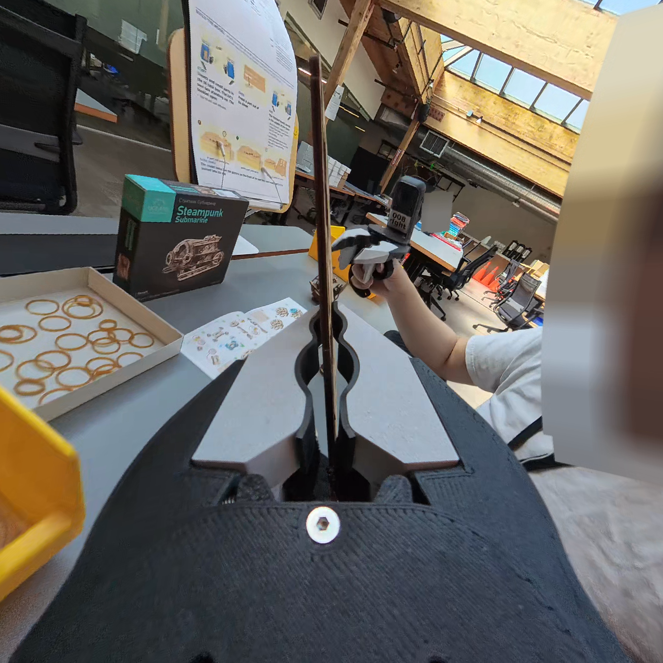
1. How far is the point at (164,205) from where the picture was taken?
34.9 centimeters.
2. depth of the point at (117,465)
25.1 centimeters.
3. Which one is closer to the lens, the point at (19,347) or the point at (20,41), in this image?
The point at (19,347).
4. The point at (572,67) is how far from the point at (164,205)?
498.4 centimeters.
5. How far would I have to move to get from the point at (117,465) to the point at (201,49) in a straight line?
58.7 centimeters.
